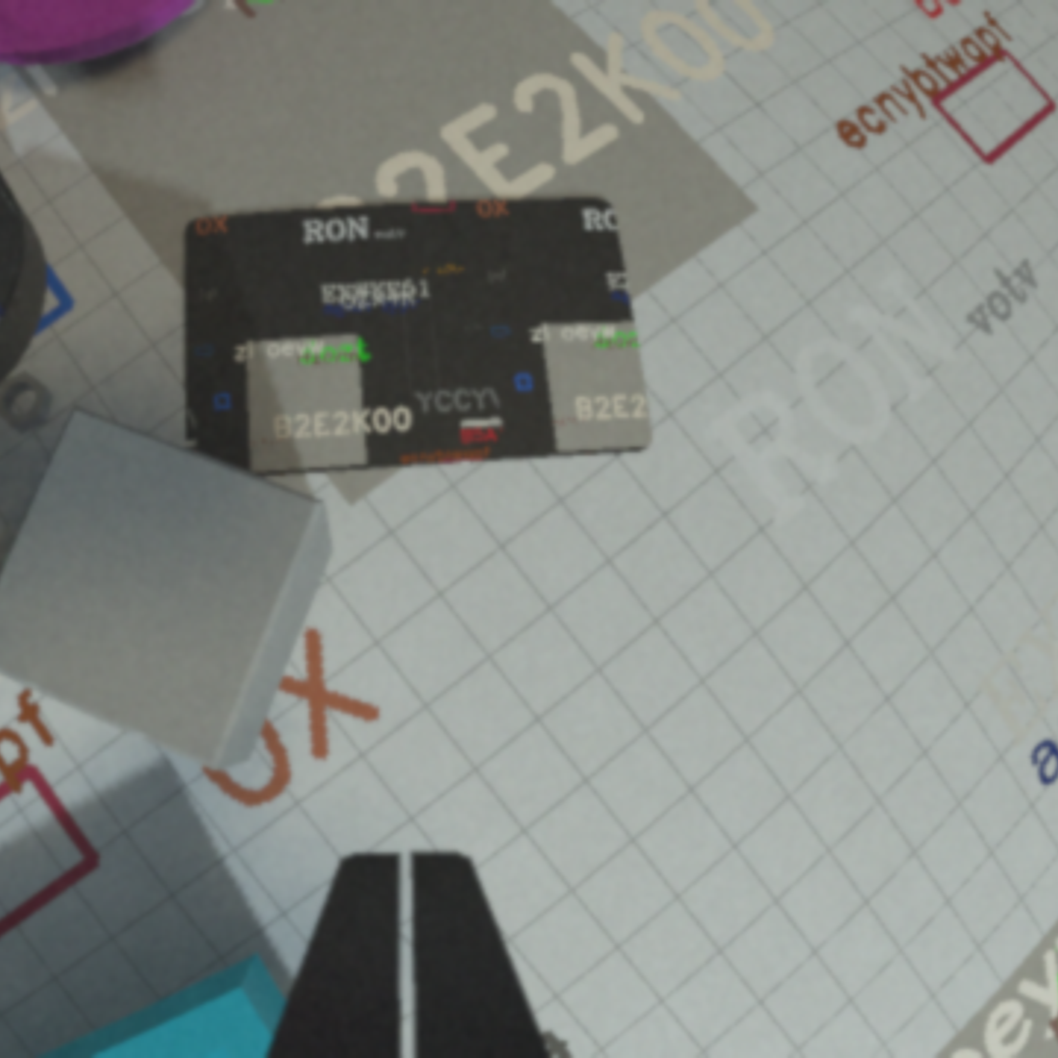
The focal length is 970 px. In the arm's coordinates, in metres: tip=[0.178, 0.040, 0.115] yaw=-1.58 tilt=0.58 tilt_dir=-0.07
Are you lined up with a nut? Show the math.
Nut: pixel (13, 392)
Going straight down, the gripper lands at: (387, 800)
Offset right in the picture ≈ -0.070 m
Offset up in the picture ≈ 0.073 m
Picture right, in the arm's axes = (cos(yaw), sin(yaw)) = (cos(-1.58), sin(-1.58)) = (-0.009, -1.000)
Picture up, in the arm's axes = (-sin(yaw), cos(yaw)) = (1.000, -0.009)
Move = offset right × picture right + offset up × picture up = -0.070 × (-0.009, -1.000) + 0.073 × (1.000, -0.009) = (0.074, 0.069) m
New position = tip + move = (0.178, 0.040) + (0.074, 0.069) = (0.252, 0.109) m
Length of the move = √(0.074² + 0.069²) = 0.101 m
Lined up (within 0.02 m)? 0.101 ≥ 0.02, so no
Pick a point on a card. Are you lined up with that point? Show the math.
Card: pixel (409, 336)
Going straight down, the gripper lands at: (387, 800)
Offset right in the picture ≈ 0.005 m
Offset up in the picture ≈ 0.084 m
Picture right, in the arm's axes = (cos(yaw), sin(yaw)) = (cos(-1.58), sin(-1.58)) = (-0.009, -1.000)
Picture up, in the arm's axes = (-sin(yaw), cos(yaw)) = (1.000, -0.009)
Move = offset right × picture right + offset up × picture up = 0.005 × (-0.009, -1.000) + 0.084 × (1.000, -0.009) = (0.084, -0.006) m
New position = tip + move = (0.178, 0.040) + (0.084, -0.006) = (0.262, 0.034) m
Length of the move = √(0.084² + (-0.006)²) = 0.084 m
Lined up (within 0.02 m)? 0.084 ≥ 0.02, so no
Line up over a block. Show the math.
Block: pixel (157, 589)
Going straight down, the gripper lands at: (387, 800)
Offset right in the picture ≈ -0.031 m
Offset up in the picture ≈ 0.031 m
Picture right, in the arm's axes = (cos(yaw), sin(yaw)) = (cos(-1.58), sin(-1.58)) = (-0.009, -1.000)
Picture up, in the arm's axes = (-sin(yaw), cos(yaw)) = (1.000, -0.009)
Move = offset right × picture right + offset up × picture up = -0.031 × (-0.009, -1.000) + 0.031 × (1.000, -0.009) = (0.031, 0.031) m
New position = tip + move = (0.178, 0.040) + (0.031, 0.031) = (0.209, 0.071) m
Length of the move = √(0.031² + 0.031²) = 0.044 m
Lined up already (within 0.02 m)? 0.044 ≥ 0.02, so no
